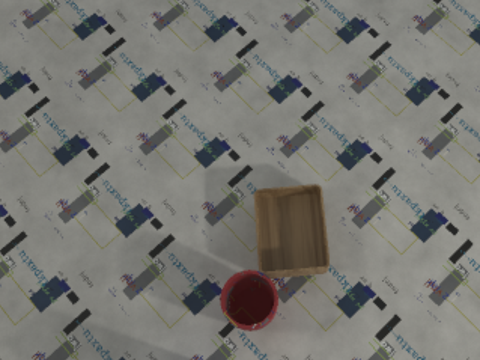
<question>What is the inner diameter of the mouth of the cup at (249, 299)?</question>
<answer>Approx. 6.6 centimeters.</answer>
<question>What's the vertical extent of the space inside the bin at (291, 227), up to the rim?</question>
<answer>Approx. 3.9 centimeters.</answer>
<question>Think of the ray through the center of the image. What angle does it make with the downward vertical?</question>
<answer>Approx. 18 deg.</answer>
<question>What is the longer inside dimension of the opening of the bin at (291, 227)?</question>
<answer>Approx. 11.6 centimeters.</answer>
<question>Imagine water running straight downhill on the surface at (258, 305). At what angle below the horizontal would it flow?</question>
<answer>Approx. 0 deg.</answer>
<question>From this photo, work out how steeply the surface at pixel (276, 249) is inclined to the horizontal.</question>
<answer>Approx. 0 deg.</answer>
